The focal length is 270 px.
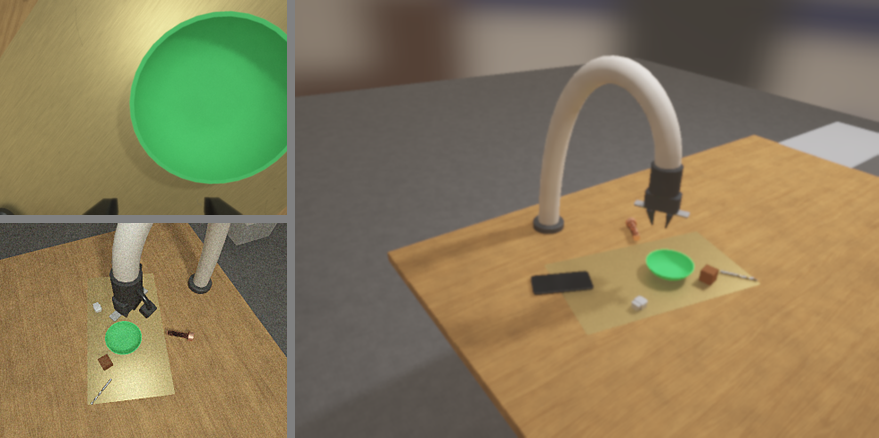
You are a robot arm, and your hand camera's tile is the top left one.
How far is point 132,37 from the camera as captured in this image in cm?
19.5

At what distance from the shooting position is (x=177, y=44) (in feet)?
0.594

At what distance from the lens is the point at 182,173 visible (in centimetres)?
19.5

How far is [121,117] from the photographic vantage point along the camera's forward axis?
0.703 ft

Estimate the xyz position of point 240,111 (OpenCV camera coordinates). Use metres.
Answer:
(0.075, 0.003, 0.205)

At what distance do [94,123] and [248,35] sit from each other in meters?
0.131

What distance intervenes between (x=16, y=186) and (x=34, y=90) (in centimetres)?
9.0

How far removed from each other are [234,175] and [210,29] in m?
0.106

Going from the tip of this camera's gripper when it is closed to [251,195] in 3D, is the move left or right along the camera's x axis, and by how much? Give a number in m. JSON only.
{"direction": "right", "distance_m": 0.088}

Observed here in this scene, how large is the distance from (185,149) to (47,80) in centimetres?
11.8

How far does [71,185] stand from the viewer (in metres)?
0.235

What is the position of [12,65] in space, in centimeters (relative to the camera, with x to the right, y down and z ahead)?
(-9.8, -3.1, 20.5)

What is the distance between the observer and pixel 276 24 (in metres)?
0.188

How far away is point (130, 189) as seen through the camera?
23.5 cm

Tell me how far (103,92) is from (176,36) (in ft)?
0.236

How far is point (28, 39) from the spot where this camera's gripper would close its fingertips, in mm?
163

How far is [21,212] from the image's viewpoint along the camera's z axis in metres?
0.246

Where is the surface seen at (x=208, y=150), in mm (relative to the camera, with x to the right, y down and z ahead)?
(51, 34, 209)

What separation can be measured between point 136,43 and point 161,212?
150 mm

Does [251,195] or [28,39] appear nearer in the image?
[28,39]

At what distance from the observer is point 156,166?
0.227 metres
